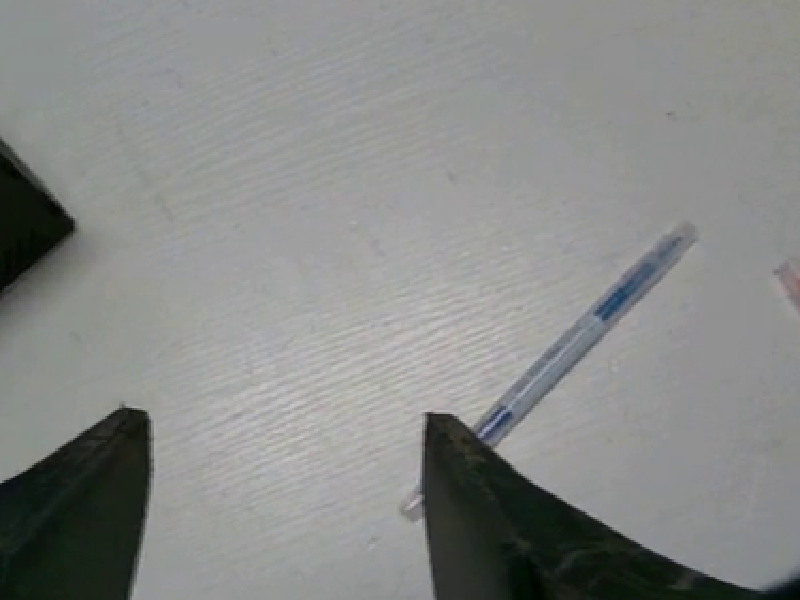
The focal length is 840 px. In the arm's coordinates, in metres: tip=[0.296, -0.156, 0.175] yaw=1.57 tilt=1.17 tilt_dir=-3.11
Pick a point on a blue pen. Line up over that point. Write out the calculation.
Blue pen: pixel (577, 340)
Going straight down, the gripper lands at: (335, 511)
Gap right in the image ≈ 0.092 m
Gap up in the image ≈ 0.063 m
Image right, in the arm's axes = (cos(yaw), sin(yaw)) = (cos(1.57), sin(1.57)) = (0.001, 1.000)
Image up, in the arm's axes = (-sin(yaw), cos(yaw)) = (-1.000, 0.001)
Move = gap right × image right + gap up × image up = 0.092 × (0.001, 1.000) + 0.063 × (-1.000, 0.001) = (-0.063, 0.092) m
New position = tip + move = (0.296, -0.156) + (-0.063, 0.092) = (0.233, -0.064) m
Length of the move = √((-0.063)² + 0.092²) = 0.112 m
Lined up before moving (within 0.02 m)? 0.112 ≥ 0.02, so no
